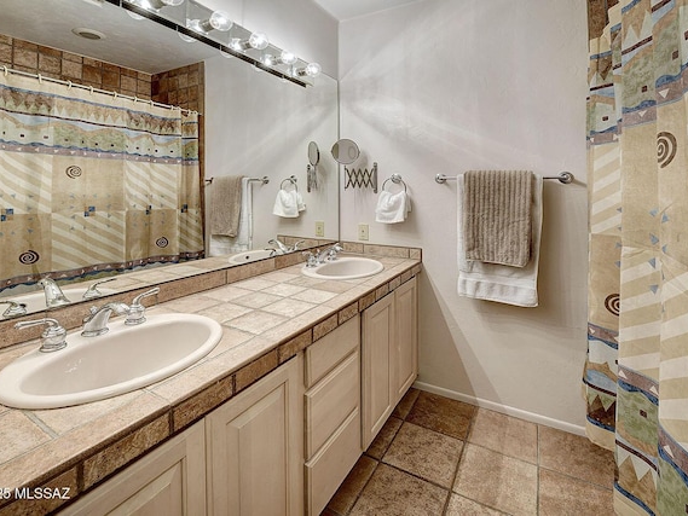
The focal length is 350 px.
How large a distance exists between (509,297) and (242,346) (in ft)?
4.63

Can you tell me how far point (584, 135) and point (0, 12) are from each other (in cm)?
215

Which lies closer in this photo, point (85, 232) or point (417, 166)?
point (85, 232)

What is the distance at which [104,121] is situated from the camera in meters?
1.14

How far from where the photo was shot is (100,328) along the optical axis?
997mm

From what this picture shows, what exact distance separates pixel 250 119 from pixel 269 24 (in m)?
0.50

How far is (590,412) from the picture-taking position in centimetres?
120

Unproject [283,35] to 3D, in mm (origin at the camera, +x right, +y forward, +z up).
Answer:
(-319, 1850, 1185)

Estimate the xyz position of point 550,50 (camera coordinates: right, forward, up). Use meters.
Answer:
(1.00, 1.65, 1.01)

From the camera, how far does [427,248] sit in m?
2.07

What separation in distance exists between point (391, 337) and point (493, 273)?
65 cm

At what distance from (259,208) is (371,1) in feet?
4.57

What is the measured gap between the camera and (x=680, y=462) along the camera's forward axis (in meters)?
0.50

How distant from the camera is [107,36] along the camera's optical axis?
44.8 inches

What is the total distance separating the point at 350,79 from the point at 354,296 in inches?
61.6

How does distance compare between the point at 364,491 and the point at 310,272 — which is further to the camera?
the point at 310,272

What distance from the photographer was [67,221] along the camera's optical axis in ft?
3.53

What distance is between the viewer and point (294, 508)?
1.06 m

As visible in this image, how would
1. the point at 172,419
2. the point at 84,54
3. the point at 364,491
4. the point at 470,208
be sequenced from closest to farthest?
the point at 172,419 < the point at 84,54 < the point at 364,491 < the point at 470,208

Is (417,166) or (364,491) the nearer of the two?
(364,491)

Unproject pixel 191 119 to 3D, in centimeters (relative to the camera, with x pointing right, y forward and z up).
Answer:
(-61, 141, 56)

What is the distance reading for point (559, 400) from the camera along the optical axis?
1.79 metres

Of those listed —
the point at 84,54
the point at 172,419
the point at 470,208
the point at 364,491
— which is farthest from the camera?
the point at 470,208
